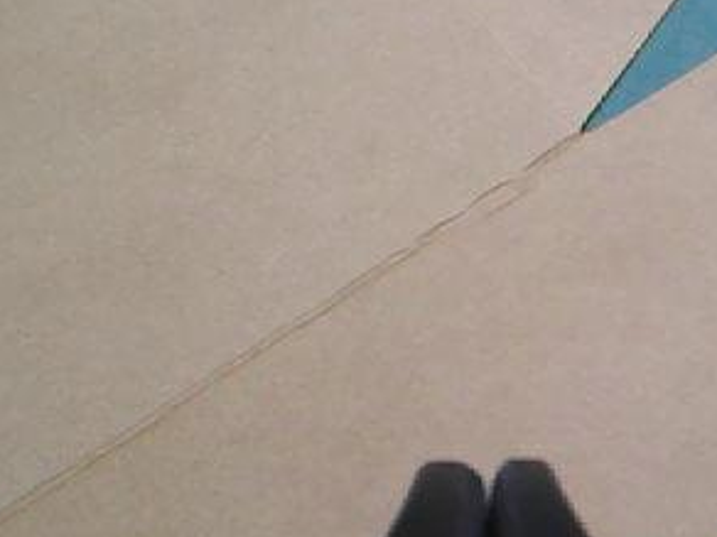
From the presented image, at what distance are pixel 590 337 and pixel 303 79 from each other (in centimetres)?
10.0

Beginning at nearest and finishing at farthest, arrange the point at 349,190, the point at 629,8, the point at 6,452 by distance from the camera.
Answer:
the point at 6,452
the point at 349,190
the point at 629,8

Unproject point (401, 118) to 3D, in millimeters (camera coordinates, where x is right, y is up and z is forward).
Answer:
(11, 38, 309)

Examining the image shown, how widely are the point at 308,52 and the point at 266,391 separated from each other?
0.098 m

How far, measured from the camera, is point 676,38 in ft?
1.081

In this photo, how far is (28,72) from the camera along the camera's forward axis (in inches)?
12.17

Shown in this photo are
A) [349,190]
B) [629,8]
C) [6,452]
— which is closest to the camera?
[6,452]

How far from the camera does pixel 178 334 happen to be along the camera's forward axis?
0.273 m

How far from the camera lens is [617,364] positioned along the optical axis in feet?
0.900

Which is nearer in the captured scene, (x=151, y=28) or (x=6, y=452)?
(x=6, y=452)

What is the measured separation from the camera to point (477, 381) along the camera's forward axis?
27.0 centimetres

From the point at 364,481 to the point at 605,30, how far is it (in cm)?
14.7

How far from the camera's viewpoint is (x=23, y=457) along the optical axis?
10.11 inches

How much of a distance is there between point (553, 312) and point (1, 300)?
0.123m

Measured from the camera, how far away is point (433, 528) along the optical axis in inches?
4.02

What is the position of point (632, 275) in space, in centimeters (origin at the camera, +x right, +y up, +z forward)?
(6.6, -0.2, 28.7)

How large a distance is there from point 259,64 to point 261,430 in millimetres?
102

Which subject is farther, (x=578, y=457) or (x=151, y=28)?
(x=151, y=28)

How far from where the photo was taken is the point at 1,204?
11.36 inches

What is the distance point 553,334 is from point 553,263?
19mm

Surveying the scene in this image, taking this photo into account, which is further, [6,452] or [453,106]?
[453,106]

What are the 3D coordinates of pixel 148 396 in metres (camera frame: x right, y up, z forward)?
(-0.044, -0.027, 0.265)

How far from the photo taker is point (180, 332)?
0.273 meters
